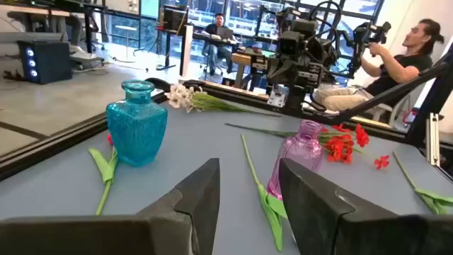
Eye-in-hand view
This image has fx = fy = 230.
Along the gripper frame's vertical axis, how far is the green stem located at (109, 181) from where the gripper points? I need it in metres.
Down by 0.125 metres

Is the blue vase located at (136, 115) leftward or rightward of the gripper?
Left

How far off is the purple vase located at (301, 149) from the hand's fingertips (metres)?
0.207 metres

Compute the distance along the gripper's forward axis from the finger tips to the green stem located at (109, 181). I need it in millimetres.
183 millimetres

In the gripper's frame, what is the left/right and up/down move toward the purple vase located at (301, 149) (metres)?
Right by 0.084 metres; down by 0.070 metres

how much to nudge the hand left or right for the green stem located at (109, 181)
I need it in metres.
Left by 0.181 metres

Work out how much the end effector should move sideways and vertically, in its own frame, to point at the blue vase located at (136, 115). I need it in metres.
Left by 0.142 metres; down by 0.037 metres

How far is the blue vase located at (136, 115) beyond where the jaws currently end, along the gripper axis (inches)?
8.5 inches

